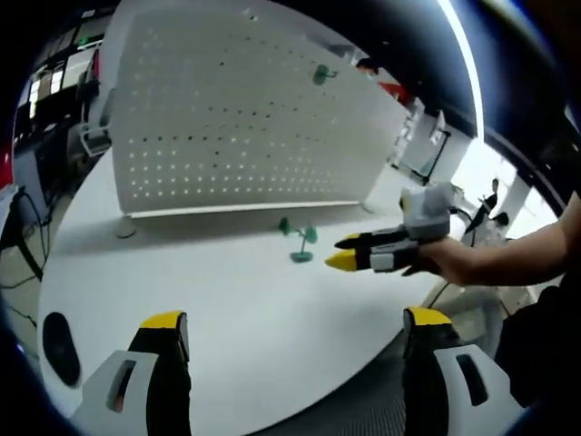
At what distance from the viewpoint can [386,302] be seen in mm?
321

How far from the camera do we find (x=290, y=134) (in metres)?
0.351

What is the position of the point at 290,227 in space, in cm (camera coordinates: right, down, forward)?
(-0.8, 1.1, 41.5)

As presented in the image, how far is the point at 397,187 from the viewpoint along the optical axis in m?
1.104

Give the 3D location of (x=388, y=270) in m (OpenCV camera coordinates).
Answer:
(0.126, 0.064, 0.232)

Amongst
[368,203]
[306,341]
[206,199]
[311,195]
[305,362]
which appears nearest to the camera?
[305,362]

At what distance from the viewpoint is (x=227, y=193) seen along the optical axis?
36.9 cm

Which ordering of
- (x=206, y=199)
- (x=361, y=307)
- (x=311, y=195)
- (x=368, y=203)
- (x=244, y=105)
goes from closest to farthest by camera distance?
(x=244, y=105) → (x=361, y=307) → (x=206, y=199) → (x=311, y=195) → (x=368, y=203)

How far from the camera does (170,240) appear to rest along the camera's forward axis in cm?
28.2

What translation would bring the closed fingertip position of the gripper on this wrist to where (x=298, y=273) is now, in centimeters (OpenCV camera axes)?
(1.0, 3.7, 19.8)

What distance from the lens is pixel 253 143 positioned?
1.077 feet

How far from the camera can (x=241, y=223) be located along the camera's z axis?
37.8cm

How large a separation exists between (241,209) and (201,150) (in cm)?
16.4

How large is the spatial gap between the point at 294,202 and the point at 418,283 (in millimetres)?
386

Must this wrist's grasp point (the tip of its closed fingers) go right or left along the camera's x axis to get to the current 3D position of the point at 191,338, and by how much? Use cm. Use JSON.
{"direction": "left", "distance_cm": 12.2}

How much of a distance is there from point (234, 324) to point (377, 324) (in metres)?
0.230

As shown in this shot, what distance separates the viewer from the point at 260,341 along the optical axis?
0.210 m

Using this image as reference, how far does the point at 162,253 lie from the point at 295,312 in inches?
8.94

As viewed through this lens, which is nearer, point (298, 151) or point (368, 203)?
point (298, 151)

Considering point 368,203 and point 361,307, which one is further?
point 368,203

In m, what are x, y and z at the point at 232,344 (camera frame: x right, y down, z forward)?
(-0.075, 0.149, 0.194)

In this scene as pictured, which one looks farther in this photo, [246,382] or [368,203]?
[368,203]

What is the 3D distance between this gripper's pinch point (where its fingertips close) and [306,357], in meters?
0.150

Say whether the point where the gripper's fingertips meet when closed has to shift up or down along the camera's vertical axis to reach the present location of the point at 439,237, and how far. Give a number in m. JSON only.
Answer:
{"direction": "up", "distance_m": 0.031}

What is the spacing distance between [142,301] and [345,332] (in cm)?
29.5

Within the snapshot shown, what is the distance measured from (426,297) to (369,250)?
0.285 m

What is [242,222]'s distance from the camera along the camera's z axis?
15.07 inches
